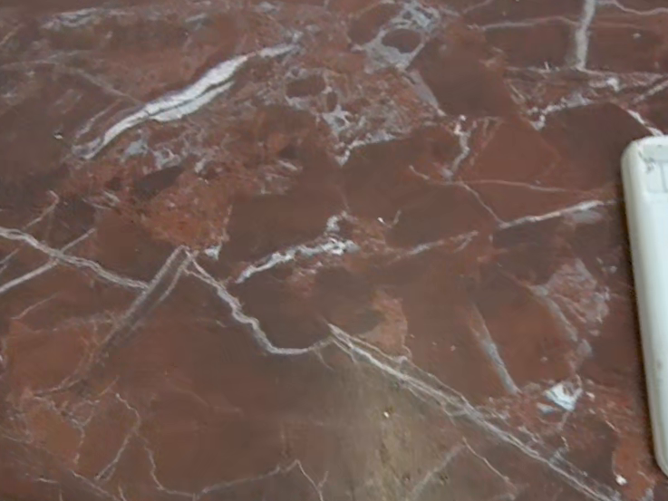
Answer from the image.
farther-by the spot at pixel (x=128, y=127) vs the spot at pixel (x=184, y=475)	9.1 cm.
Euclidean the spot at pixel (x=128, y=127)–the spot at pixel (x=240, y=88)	6.3 cm.
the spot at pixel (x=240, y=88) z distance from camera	33.0 cm.
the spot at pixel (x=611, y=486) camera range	22.6 cm.
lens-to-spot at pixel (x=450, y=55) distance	33.0 cm.
